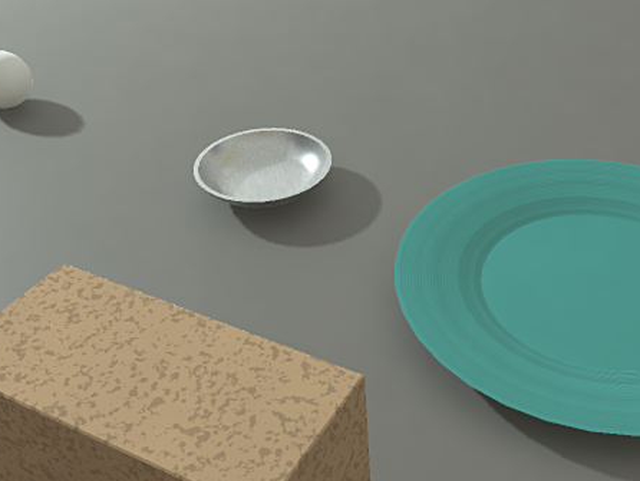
The camera is separated from the plate seen at (609,297) by 44 cm.
The camera is separated from the spot at pixel (406,68) by 69 cm.
The camera is separated from the bowl seen at (263,167) by 57 cm.
The camera is separated from the ball seen at (2,79) by 64 cm.
The camera is separated from the spot at pixel (347,461) by 33 cm.
The camera is separated from the box seen at (168,434) by 30 cm.
From the lens, the spot at pixel (26,104) is about 68 cm away.
